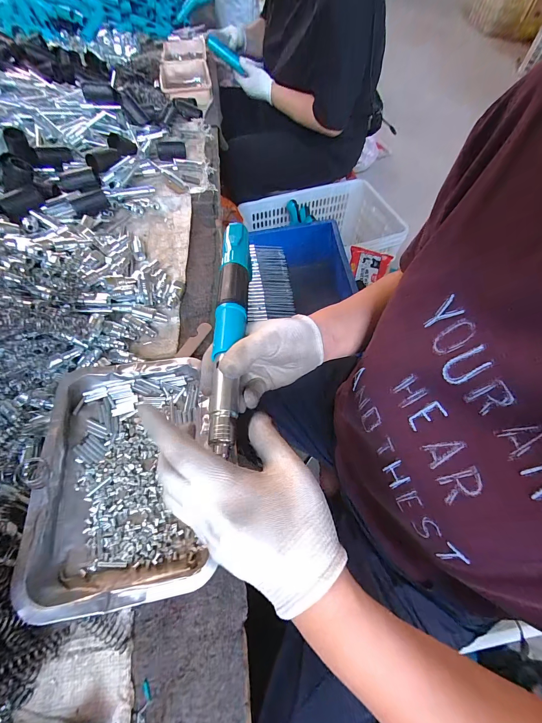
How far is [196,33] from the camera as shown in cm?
110.9

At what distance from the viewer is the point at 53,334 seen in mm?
402

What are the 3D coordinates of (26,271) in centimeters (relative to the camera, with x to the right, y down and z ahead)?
(-33.8, -12.4, 41.2)

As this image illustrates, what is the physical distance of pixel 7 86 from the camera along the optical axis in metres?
0.625

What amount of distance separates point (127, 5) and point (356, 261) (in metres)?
1.346

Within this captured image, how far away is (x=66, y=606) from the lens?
10.17 inches

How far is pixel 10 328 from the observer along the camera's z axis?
38.2 cm

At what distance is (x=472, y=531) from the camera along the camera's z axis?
215 millimetres

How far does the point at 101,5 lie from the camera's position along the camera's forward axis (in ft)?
3.457

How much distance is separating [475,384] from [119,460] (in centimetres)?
36.6

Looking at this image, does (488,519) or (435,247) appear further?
(435,247)

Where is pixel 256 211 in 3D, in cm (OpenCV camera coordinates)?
(-5.4, -56.1, 111.3)

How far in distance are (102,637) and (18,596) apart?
83mm

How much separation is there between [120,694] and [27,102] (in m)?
0.994

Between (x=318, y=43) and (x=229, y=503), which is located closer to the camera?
(x=229, y=503)

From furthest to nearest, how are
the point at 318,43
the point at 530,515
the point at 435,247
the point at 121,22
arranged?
the point at 121,22
the point at 318,43
the point at 435,247
the point at 530,515

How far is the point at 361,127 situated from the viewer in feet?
3.412

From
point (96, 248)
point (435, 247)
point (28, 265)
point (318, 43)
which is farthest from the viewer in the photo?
point (318, 43)

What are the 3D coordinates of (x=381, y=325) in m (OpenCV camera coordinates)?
(0.115, -0.038, 0.310)

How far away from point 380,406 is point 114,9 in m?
1.687

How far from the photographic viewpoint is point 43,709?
0.839 ft

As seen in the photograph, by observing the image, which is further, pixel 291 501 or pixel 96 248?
pixel 96 248

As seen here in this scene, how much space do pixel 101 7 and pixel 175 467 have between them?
65.17 inches
